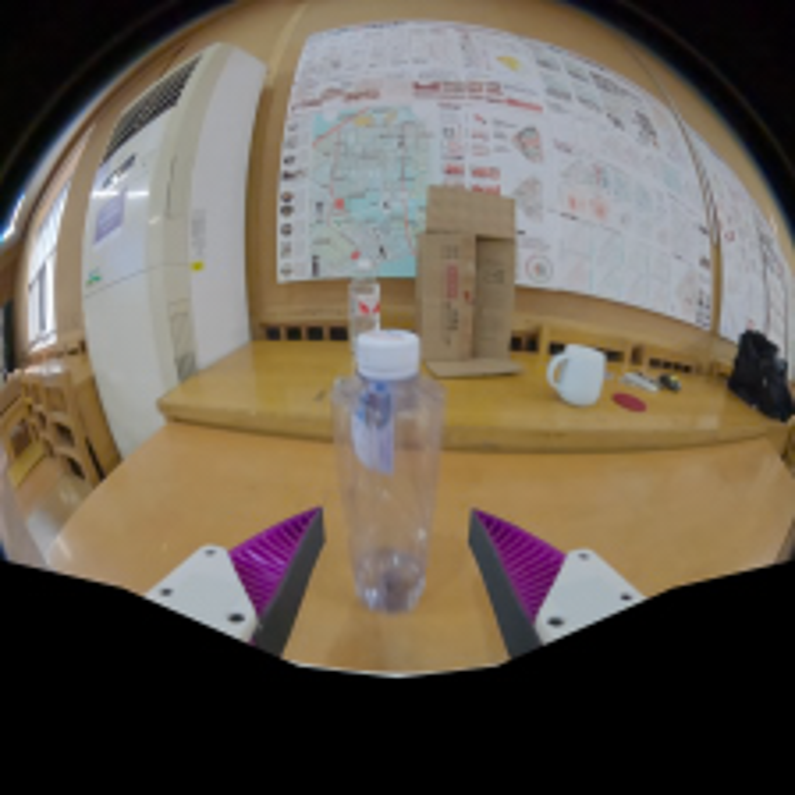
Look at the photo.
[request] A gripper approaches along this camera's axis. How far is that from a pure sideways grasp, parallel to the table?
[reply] approximately 24°
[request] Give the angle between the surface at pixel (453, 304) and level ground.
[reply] approximately 90°
